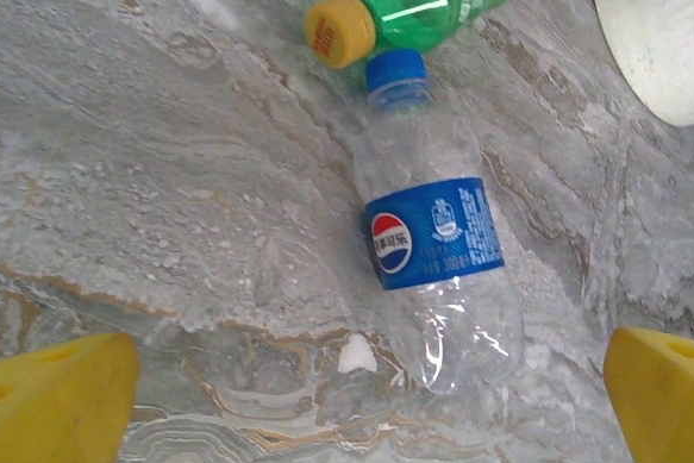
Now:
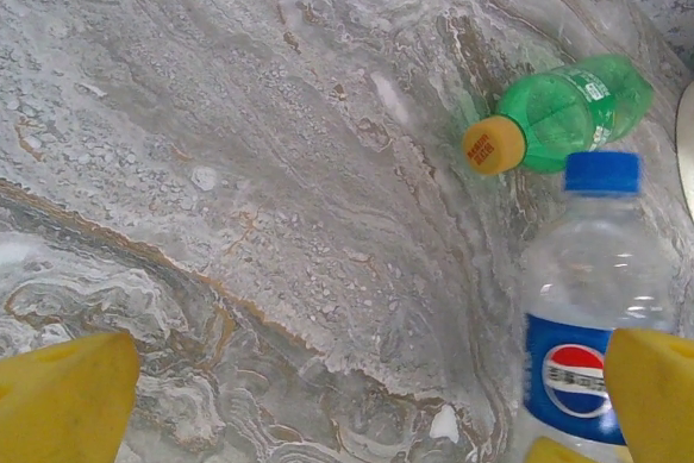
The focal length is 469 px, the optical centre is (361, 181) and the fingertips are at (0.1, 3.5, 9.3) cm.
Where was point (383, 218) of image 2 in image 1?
[226, 144]
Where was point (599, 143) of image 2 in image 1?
[473, 2]
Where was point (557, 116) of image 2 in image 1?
out of view
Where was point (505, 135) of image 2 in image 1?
[342, 12]
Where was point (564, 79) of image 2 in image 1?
out of view
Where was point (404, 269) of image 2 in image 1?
[266, 197]
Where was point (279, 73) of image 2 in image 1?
out of view
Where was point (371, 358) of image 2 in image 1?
[243, 305]
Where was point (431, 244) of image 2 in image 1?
[299, 162]
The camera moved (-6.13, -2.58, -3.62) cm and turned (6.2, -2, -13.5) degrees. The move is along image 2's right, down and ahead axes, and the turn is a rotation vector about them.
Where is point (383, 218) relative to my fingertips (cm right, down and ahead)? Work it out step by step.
In image 1: (226, 144)
Lens distortion: small
With the camera's turn undone = (226, 144) rotated by (-6.2, 2, 13.5) degrees = (250, 166)
Disparity in x = 250 − 383 = -133 px
Pixels from centre = 250 − 361 = -111 px
Depth = (focal length × move right − pixels from centre × move ahead) ÷ disparity = (469 × (-6.13) − (-111) × (-3.62)) ÷ (-133) = (-2874.97 − 401.82) ÷ (-133) = -3276.79 ÷ (-133) = 24.6 cm
Right of the camera = (x − centre x) × depth ÷ focal length = (383 − 361) × 24.6 ÷ 469 = 1.2 cm
Down from the camera = (y − centre y) × depth ÷ focal length = (218 − 181) × 24.6 ÷ 469 = 1.9 cm
Offset = (right, down, depth) − fingertips = (1.2, 1.9, 24.6) − (0.1, 3.5, 9.3) = (1.1, -1.6, 15.3) cm
Would the fingertips close on that exact spot? no
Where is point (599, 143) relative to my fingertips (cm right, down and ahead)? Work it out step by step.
In image 1: (473, 2)
Lens distortion: small
With the camera's turn undone = (473, 2) rotated by (-6.2, 2, 13.5) degrees = (519, 88)
Disparity in x = 519 − 599 = -80 px
Pixels from centre = 519 − 361 = 158 px
Depth = (focal length × move right − pixels from centre × move ahead) ÷ disparity = (469 × (-6.13) − 158 × (-3.62)) ÷ (-80) = (-2874.97 − (-571.96)) ÷ (-80) = -2303.01 ÷ (-80) = 28.8 cm
Right of the camera = (x − centre x) × depth ÷ focal length = (599 − 361) × 28.8 ÷ 469 = 14.6 cm
Down from the camera = (y − centre y) × depth ÷ focal length = (143 − 181) × 28.8 ÷ 469 = -2.3 cm
Offset = (right, down, depth) − fingertips = (14.6, -2.3, 28.8) − (0.1, 3.5, 9.3) = (14.5, -5.8, 19.5) cm
Would the fingertips close on that exact spot? no
